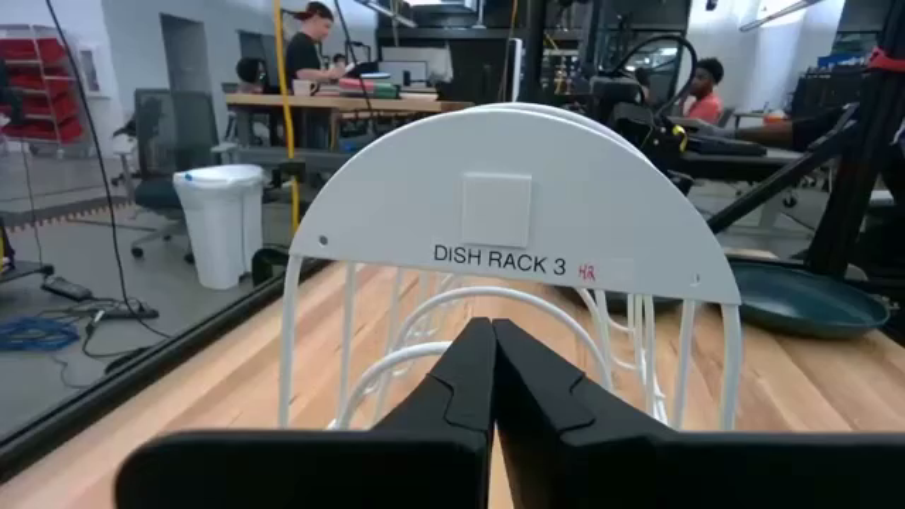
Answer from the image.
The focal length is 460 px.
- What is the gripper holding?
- Nothing, it appears empty.
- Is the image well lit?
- Yes, the scene is well lit, though the image is a little soft.
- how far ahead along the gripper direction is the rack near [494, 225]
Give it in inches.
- 1.6 inches
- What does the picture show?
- A black gripper faces a white dish rack on a wooden surface, with people working in a busy workshop-like room behind it.
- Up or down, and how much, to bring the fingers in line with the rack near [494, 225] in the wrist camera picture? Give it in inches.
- 0.7 inches up
